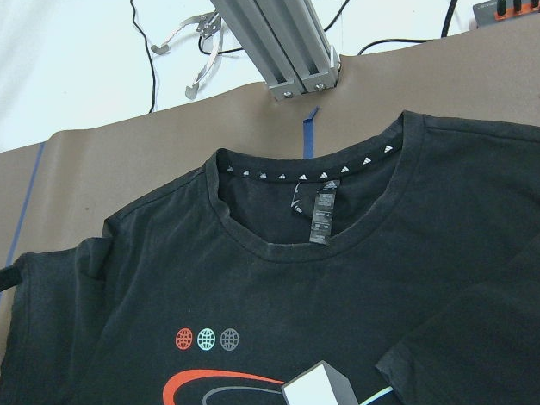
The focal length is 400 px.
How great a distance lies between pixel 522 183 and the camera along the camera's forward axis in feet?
0.93

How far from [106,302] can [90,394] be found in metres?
0.08

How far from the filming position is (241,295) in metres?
0.34

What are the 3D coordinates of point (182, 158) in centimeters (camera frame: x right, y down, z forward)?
(-9.6, -4.9, 43.6)

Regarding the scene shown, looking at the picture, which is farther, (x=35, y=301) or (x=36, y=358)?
(x=35, y=301)

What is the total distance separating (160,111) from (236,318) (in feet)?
0.89

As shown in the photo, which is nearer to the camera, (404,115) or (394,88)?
(404,115)

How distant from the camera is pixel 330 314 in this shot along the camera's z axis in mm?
307

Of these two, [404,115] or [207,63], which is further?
[207,63]

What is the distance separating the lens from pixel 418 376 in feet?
0.87

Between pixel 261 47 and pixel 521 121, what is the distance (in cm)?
21.3

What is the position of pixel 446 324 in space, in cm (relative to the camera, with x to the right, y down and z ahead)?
(11.9, 8.2, 26.9)

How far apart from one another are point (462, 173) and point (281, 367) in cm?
20.3

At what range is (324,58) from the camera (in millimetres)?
346

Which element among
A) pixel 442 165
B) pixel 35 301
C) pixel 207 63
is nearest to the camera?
pixel 442 165

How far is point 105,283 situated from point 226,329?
0.510 ft

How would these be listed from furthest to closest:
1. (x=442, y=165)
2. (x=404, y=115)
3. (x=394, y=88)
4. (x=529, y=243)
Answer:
(x=394, y=88) > (x=404, y=115) > (x=442, y=165) > (x=529, y=243)

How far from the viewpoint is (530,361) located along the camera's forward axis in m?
0.24

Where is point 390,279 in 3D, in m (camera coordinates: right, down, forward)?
(0.090, 0.057, 0.297)

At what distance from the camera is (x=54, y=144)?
54.0 cm

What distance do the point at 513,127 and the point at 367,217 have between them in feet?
0.41

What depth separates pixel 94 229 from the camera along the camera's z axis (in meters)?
0.46

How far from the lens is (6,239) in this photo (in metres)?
0.52
